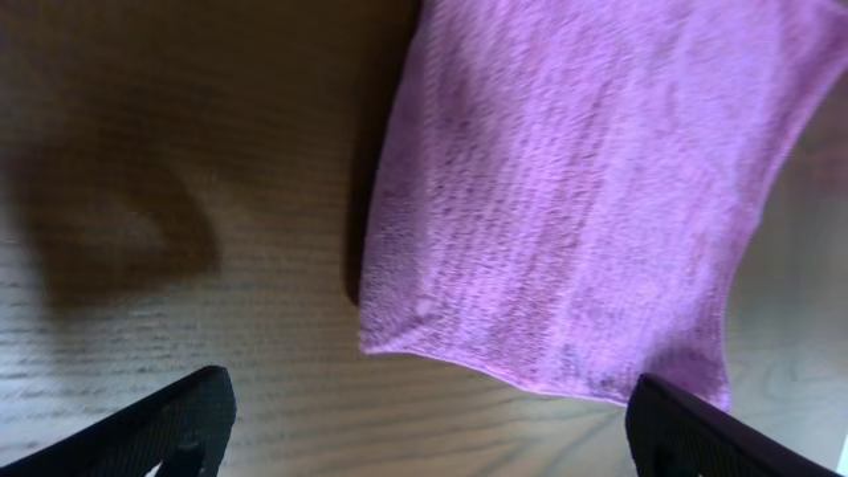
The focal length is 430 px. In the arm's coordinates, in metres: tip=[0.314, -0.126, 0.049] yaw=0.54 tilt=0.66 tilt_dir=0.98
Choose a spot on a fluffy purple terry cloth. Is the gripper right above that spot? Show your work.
Fluffy purple terry cloth: at (599, 118)
Spot straight below the gripper: (322, 313)
Error right in the picture ≈ 0.129 m
Error up in the picture ≈ 0.069 m
Picture right, in the arm's axes = (cos(yaw), sin(yaw)) = (cos(0.54), sin(0.54)) = (0.858, 0.514)
Picture up, in the arm's axes = (-sin(yaw), cos(yaw)) = (-0.514, 0.858)
Move = error right * picture right + error up * picture up = 0.129 * (0.858, 0.514) + 0.069 * (-0.514, 0.858) = (0.075, 0.126) m
Goal = tip + move = (0.314, -0.126) + (0.075, 0.126) = (0.389, 0.000) m
Distance to move = sqrt(0.075^2 + 0.126^2) = 0.147 m
Lined up (within 0.02 m)? 0.147 >= 0.02, so no
